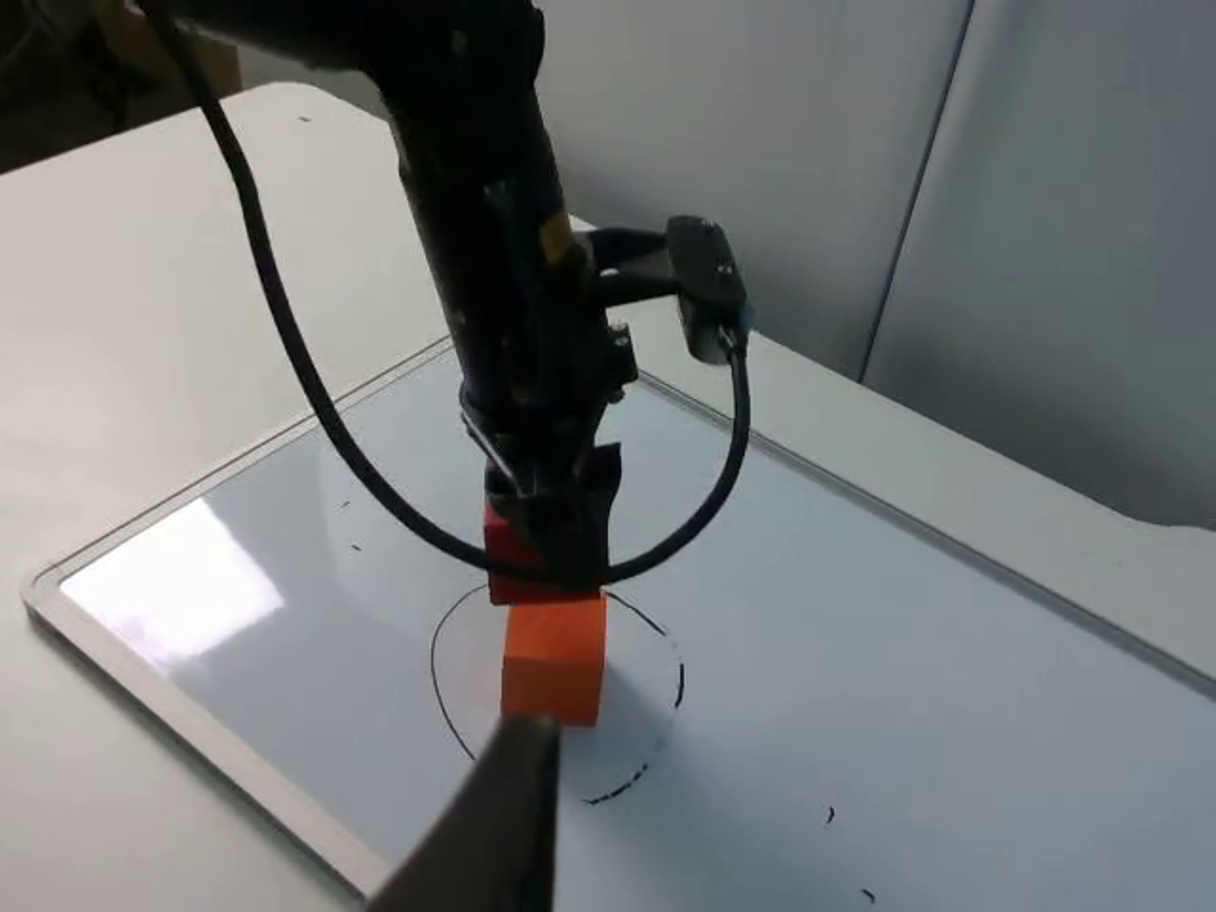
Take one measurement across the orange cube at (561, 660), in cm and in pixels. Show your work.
Physical size ≈ 4.6 cm
Endpoints: (504, 660), (603, 660)
Apparent size = 603 − 504 = 99 px
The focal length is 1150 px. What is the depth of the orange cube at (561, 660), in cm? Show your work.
Distance = focal length × physical size ÷ apparent size = 1150 × 4.6 ÷ 99 = 53.4 cm
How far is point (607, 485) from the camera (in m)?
0.469
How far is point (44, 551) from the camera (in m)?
0.647
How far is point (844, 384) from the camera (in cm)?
83.4
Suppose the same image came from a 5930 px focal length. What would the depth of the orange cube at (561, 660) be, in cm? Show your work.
Distance = focal length × physical size ÷ apparent size = 5930 × 4.6 ÷ 99 = 275.5 cm
